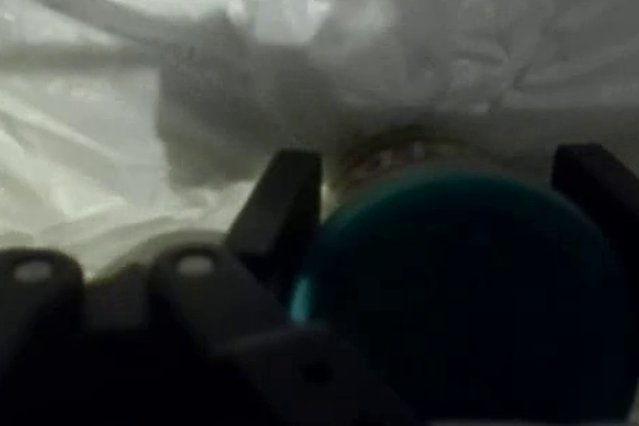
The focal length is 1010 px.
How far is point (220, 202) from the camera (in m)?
0.184
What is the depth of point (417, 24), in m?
0.173
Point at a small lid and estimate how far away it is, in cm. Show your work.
Pixel: (470, 291)
Opposite edges: (312, 241), (633, 331)
Size in the image = √((633 - 312)² + (331 - 241)²) = 333 px
Real size ≈ 4.6 cm
Depth = focal length · real size / size in the image = 1010 · 4.6 / 333 = 14.0 cm
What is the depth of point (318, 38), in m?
0.173
